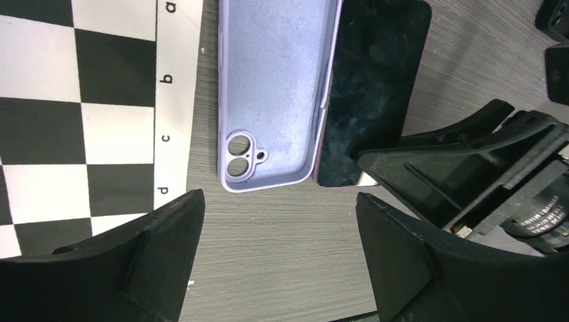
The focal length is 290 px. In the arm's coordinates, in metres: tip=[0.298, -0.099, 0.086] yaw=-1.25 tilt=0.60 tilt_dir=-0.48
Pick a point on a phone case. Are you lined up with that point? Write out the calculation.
Phone case: at (277, 33)
Spot straight below the gripper: (234, 146)
Gap right in the picture ~ 0.032 m
Gap up in the picture ~ 0.074 m
Picture right, in the arm's axes = (cos(yaw), sin(yaw)) = (cos(-1.25), sin(-1.25)) = (0.315, -0.949)
Picture up, in the arm's axes = (-sin(yaw), cos(yaw)) = (0.949, 0.315)
Move = gap right * picture right + gap up * picture up = 0.032 * (0.315, -0.949) + 0.074 * (0.949, 0.315) = (0.080, -0.007) m
New position = tip + move = (0.298, -0.099) + (0.080, -0.007) = (0.378, -0.106) m
Distance to move = sqrt(0.080**2 + (-0.007)**2) = 0.080 m
Lined up (within 0.02 m)? 0.080 >= 0.02, so no
